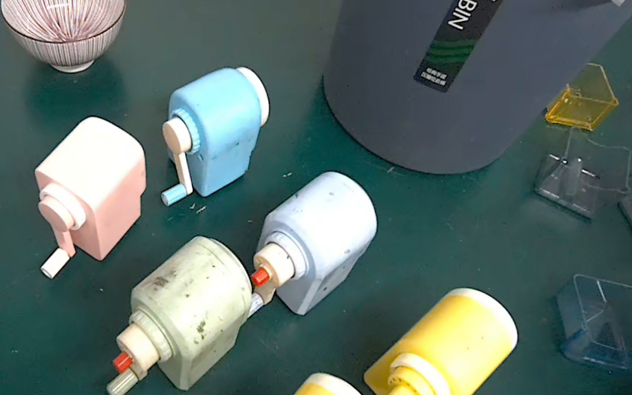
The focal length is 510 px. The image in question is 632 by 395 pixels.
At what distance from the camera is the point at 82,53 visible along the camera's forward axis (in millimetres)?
423

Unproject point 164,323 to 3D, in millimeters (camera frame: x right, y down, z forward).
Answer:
(-84, 66, 266)

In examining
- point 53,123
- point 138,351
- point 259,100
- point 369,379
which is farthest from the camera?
point 53,123

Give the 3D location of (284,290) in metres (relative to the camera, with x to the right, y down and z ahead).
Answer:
(-0.025, 0.064, 0.373)

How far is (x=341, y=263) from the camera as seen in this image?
1.145 ft

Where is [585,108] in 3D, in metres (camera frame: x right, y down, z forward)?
(0.249, -0.077, 0.580)

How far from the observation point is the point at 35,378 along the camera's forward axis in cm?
30.2

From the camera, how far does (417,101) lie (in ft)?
1.448

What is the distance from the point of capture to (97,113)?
444mm

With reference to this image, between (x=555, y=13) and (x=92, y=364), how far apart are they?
0.368m

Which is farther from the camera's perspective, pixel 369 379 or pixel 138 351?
pixel 369 379

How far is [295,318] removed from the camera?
15.14 inches

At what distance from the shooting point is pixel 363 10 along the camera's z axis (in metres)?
0.439

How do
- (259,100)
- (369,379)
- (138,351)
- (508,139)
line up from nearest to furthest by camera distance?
(138,351) → (369,379) → (259,100) → (508,139)

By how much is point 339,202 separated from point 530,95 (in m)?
0.184

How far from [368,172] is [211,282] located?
0.237m

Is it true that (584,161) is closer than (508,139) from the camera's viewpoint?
No

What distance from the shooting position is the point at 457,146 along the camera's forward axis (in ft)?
1.555

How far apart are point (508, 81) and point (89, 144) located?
0.992 feet

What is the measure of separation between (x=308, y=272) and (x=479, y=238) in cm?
19.7

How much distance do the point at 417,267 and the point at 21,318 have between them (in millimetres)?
312

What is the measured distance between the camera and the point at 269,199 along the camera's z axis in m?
0.442

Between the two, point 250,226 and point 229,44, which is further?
point 229,44
